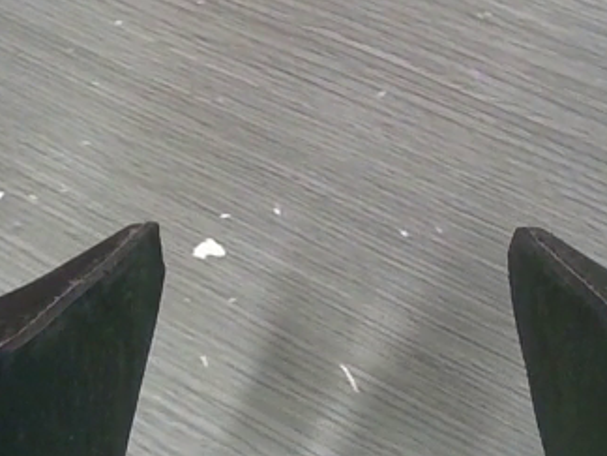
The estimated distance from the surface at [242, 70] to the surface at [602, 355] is 0.199 m.
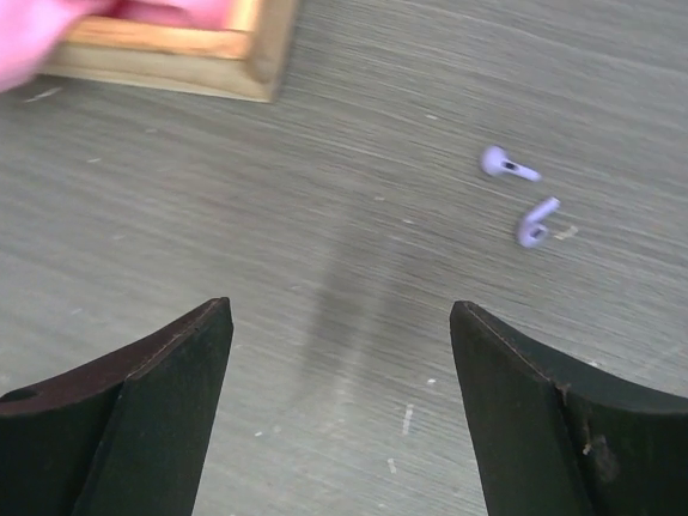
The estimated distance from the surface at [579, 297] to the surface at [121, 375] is 0.241 m.
